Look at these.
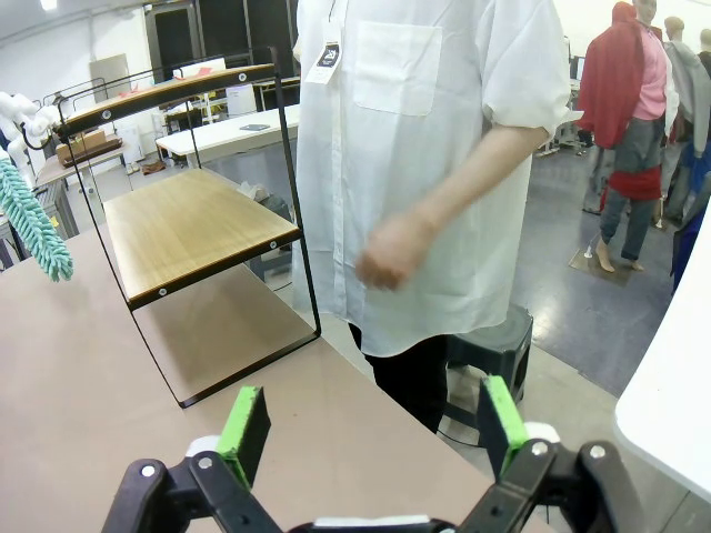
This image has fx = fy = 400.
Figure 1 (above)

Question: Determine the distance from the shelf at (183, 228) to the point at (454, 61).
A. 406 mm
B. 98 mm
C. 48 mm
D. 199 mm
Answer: A

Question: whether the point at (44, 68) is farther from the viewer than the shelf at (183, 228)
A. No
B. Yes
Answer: B

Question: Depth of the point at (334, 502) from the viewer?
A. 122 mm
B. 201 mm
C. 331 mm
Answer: C

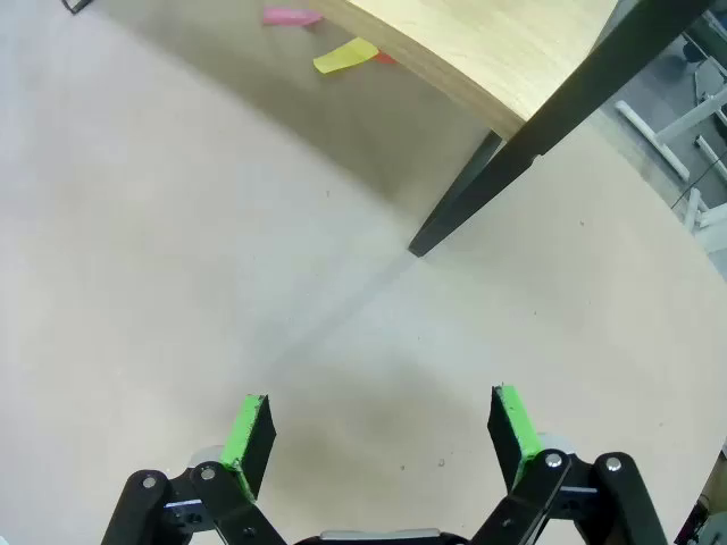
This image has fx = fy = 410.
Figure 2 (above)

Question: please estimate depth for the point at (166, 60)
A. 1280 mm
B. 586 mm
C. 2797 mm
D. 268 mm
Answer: D

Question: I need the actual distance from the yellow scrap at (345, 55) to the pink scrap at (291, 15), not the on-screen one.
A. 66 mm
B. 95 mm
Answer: A

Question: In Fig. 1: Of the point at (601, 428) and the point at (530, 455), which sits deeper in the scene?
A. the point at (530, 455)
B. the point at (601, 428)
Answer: B

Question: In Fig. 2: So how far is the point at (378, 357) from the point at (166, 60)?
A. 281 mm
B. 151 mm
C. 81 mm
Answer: A

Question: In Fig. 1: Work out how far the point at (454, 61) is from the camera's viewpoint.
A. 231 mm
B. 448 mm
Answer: B

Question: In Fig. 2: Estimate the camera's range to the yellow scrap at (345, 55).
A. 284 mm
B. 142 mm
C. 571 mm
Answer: A

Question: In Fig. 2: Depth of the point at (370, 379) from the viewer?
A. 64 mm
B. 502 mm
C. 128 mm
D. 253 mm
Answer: D

